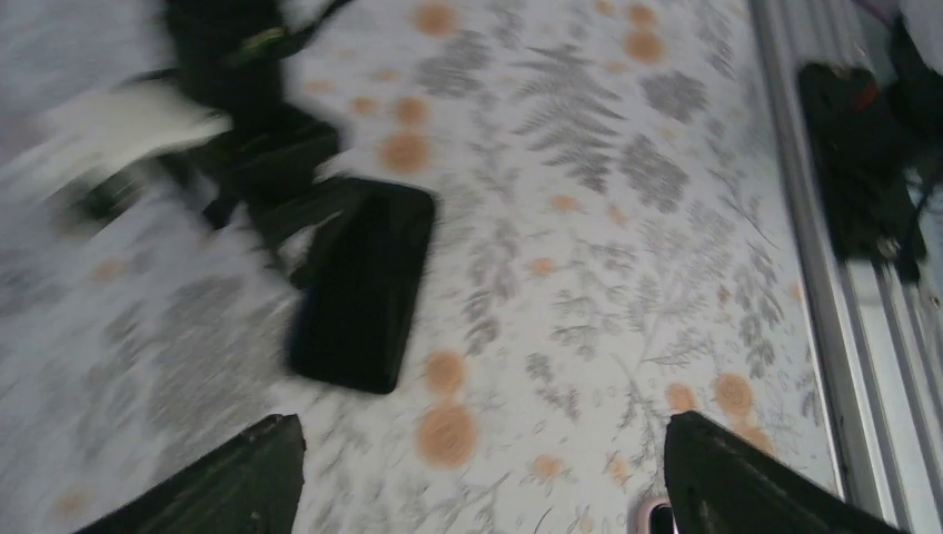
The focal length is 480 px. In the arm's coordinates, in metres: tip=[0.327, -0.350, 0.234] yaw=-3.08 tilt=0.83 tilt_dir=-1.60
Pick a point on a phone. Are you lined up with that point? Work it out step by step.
Phone: at (653, 506)
Going straight down, the gripper lands at: (449, 454)
Gap right in the picture ≈ 0.125 m
Gap up in the picture ≈ -0.031 m
Picture right, in the arm's axes = (cos(yaw), sin(yaw)) = (cos(-3.08), sin(-3.08)) = (-0.998, -0.062)
Picture up, in the arm's axes = (-sin(yaw), cos(yaw)) = (0.062, -0.998)
Move = gap right · picture right + gap up · picture up = 0.125 · (-0.998, -0.062) + (-0.031) · (0.062, -0.998) = (-0.127, 0.023) m
Goal = tip + move = (0.327, -0.350) + (-0.127, 0.023) = (0.200, -0.327) m
Length of the move = √((-0.127)² + 0.023²) = 0.129 m
Lined up (within 0.02 m)? 0.129 ≥ 0.02, so no
